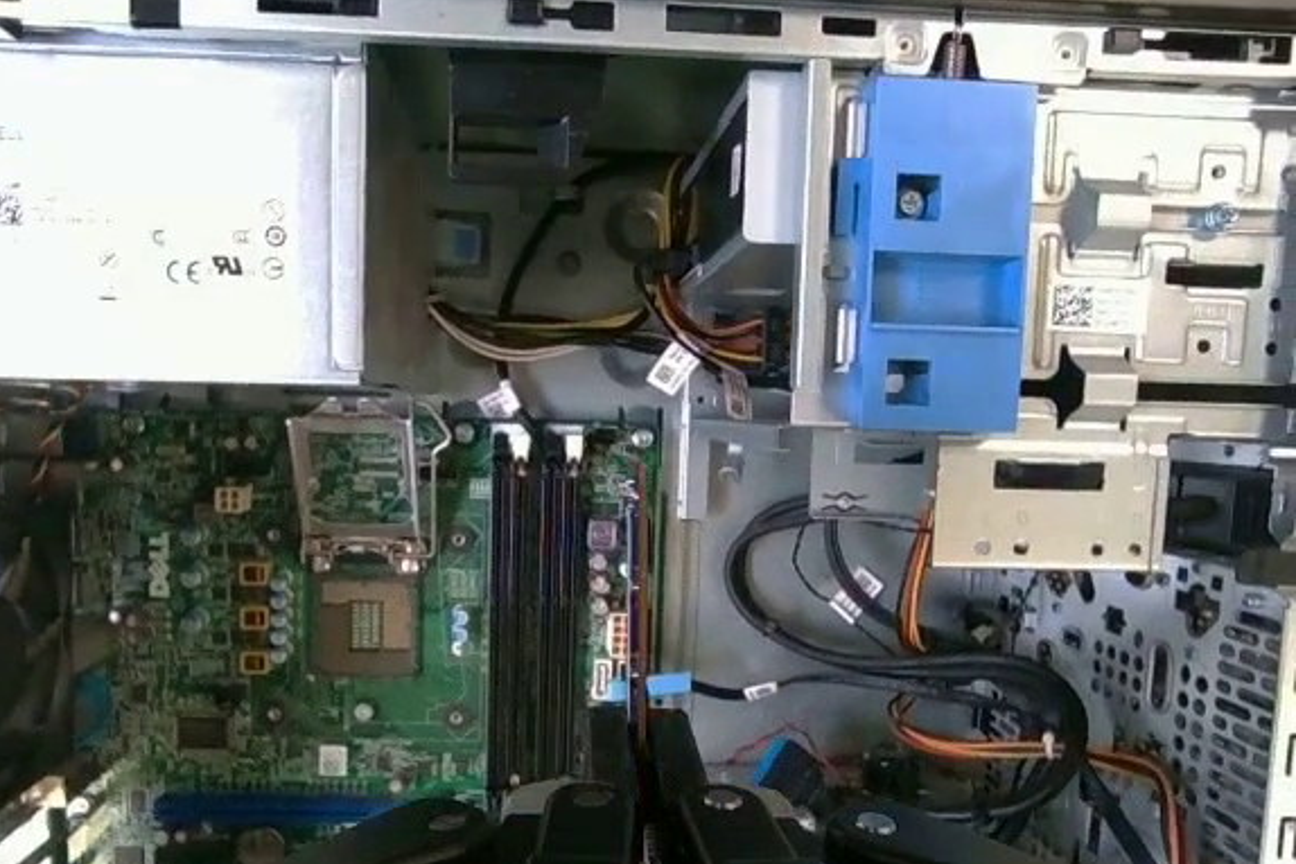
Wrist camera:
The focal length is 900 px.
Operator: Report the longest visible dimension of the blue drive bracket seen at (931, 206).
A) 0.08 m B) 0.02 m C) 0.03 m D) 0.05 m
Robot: A
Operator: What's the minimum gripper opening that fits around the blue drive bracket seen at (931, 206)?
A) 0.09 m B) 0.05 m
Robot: B
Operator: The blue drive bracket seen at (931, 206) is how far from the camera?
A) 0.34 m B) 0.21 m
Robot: B
